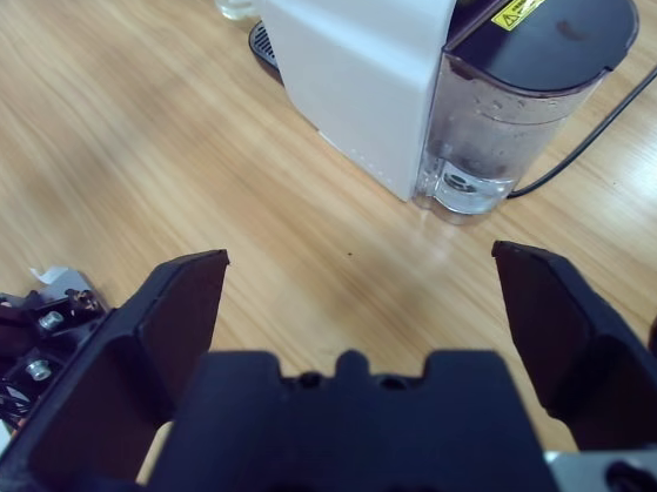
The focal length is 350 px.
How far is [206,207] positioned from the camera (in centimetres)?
36.5

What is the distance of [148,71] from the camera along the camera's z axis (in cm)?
44.3

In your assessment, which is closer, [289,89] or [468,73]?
[468,73]

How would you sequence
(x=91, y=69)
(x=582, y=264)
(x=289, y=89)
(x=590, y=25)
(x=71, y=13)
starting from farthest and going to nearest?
(x=71, y=13)
(x=91, y=69)
(x=289, y=89)
(x=582, y=264)
(x=590, y=25)

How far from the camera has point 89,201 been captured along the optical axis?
15.20 inches

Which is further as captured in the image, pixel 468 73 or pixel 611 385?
pixel 468 73

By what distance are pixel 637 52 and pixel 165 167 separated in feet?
1.720

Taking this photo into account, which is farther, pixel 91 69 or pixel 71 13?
pixel 71 13

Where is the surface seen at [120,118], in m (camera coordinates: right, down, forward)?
(-0.236, -0.145, 0.421)

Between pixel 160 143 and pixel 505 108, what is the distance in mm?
354

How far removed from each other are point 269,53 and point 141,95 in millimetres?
160

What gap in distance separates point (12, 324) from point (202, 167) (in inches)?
8.33

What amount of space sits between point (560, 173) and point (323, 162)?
0.757 feet

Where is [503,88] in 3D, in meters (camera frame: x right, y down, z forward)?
(0.086, -0.077, 0.172)

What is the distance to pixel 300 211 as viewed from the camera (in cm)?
34.9

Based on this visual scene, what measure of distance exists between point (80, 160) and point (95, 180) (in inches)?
1.45

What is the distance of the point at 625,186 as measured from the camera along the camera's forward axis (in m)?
0.313

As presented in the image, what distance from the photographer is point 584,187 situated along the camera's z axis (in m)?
0.319

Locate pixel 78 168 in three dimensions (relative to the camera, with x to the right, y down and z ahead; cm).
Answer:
(-27.4, -8.5, 40.4)

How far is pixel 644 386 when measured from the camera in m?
0.059

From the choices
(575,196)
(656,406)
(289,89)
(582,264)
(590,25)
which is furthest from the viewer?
(289,89)

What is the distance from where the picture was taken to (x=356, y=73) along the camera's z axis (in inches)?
9.66

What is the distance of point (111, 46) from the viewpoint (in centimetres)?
46.7
